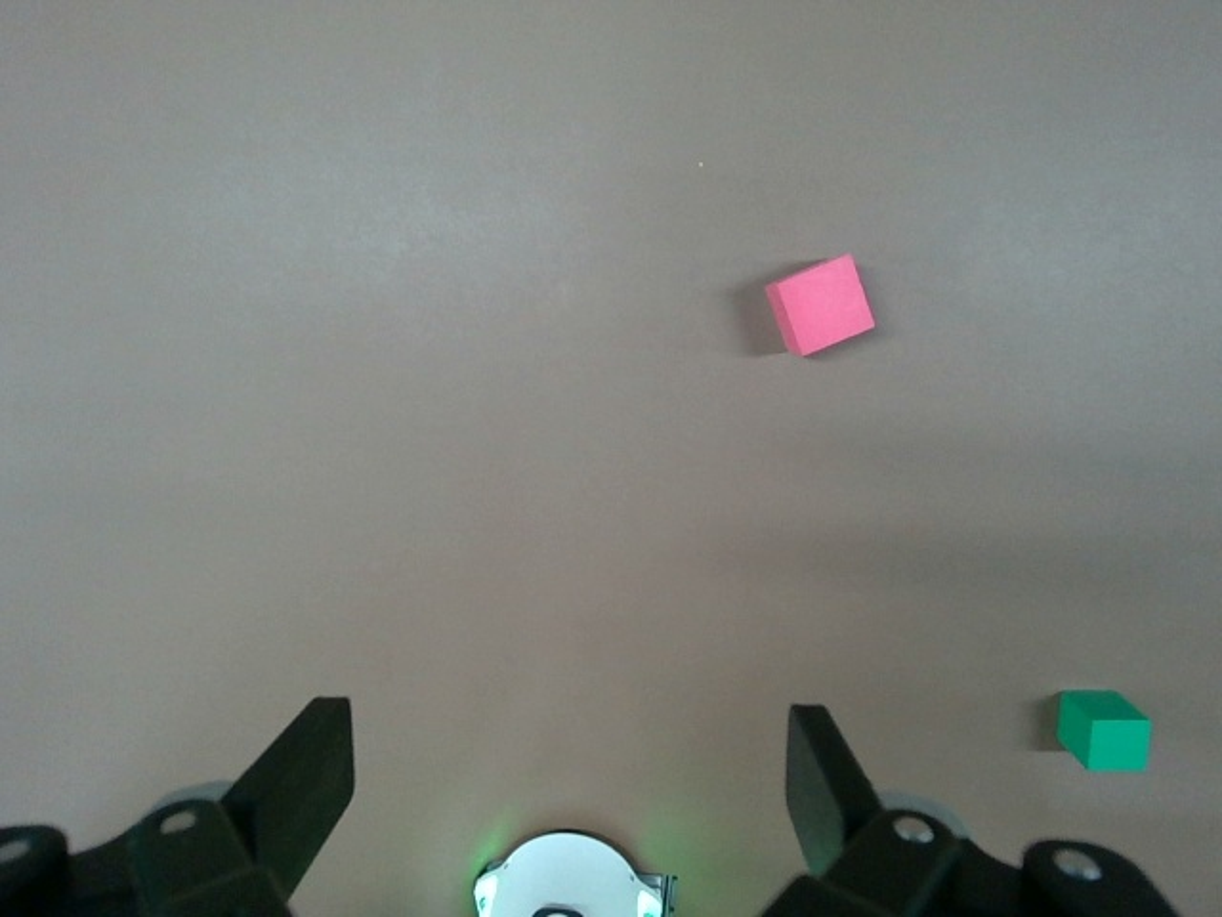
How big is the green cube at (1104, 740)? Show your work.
True size ≈ 6.8 cm
Edges: (1104, 690), (1104, 768)
Apparent size = 768 - 690 = 78 px
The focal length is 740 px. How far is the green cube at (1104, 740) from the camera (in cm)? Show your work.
Depth = focal length * true size / apparent size = 740 * 6.8 / 78 = 64.5 cm
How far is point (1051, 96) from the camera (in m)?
0.578
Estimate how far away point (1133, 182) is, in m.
0.587
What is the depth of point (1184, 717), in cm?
67.9
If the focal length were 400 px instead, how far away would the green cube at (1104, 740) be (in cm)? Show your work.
Depth = focal length * true size / apparent size = 400 * 6.8 / 78 = 34.9 cm
